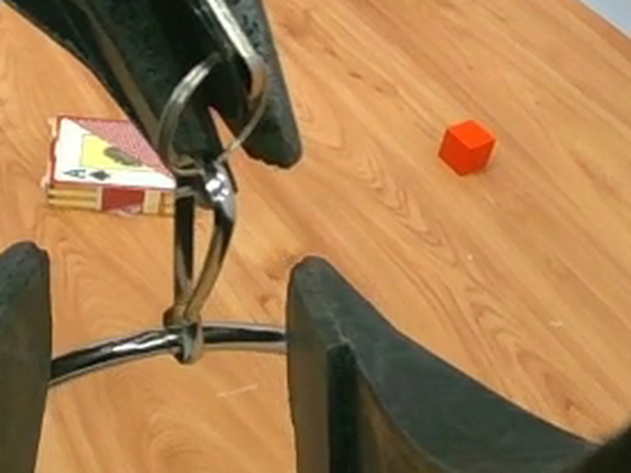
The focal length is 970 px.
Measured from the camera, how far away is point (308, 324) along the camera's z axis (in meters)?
0.117

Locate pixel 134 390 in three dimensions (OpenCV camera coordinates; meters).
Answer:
(-0.094, 0.078, 0.501)

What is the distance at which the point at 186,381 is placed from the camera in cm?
51.2

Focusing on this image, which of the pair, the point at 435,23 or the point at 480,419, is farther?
the point at 435,23

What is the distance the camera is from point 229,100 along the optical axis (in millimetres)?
125

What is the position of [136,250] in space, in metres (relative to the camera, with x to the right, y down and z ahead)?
(-0.106, 0.007, 0.566)

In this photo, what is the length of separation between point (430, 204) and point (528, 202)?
2.77 inches

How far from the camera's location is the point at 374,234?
2.032 feet

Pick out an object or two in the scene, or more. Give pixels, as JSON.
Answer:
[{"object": "keyring", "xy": [143, 351]}, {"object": "small linked ring", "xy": [206, 98]}]

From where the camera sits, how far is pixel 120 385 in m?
0.500

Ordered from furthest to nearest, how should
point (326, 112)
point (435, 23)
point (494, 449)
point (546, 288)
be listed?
1. point (435, 23)
2. point (326, 112)
3. point (546, 288)
4. point (494, 449)

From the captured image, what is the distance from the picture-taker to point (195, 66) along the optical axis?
0.397 feet

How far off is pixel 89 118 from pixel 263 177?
0.409ft

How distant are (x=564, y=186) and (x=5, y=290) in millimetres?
609

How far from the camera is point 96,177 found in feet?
1.885

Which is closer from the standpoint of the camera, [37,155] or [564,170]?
[37,155]

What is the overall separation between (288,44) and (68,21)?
24.34 inches

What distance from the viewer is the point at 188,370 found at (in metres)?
0.517
